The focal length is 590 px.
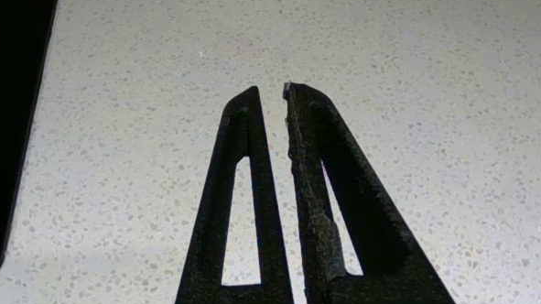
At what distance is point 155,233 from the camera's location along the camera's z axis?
340 mm

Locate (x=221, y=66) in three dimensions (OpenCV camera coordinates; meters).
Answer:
(-0.036, -0.062, 0.423)

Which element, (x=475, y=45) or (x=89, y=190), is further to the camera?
(x=475, y=45)

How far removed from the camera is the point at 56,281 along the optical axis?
0.32 m

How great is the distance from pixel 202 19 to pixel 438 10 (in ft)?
0.60

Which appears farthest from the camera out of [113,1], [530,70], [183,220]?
[113,1]

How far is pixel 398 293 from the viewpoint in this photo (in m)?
0.09

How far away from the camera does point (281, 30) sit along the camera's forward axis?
44.7 cm

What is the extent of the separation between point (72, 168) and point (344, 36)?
0.718 feet

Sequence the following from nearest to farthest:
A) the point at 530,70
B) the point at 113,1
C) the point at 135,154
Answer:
the point at 135,154 < the point at 530,70 < the point at 113,1

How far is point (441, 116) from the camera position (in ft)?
1.30

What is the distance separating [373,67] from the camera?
1.386 ft

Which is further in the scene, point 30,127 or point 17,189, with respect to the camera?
point 30,127

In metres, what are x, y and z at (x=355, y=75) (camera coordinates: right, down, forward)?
(0.059, -0.054, 0.417)

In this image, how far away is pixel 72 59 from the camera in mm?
426

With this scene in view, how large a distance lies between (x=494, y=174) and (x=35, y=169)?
286 millimetres

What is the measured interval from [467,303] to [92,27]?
1.068ft

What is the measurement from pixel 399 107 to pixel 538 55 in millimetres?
119

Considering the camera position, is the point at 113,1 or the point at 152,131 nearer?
the point at 152,131

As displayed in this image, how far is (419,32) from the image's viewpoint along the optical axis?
446 millimetres

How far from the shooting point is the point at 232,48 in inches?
17.07

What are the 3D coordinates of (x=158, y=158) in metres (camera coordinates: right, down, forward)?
(-0.072, 0.004, 0.372)

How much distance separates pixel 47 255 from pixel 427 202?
22.2 cm
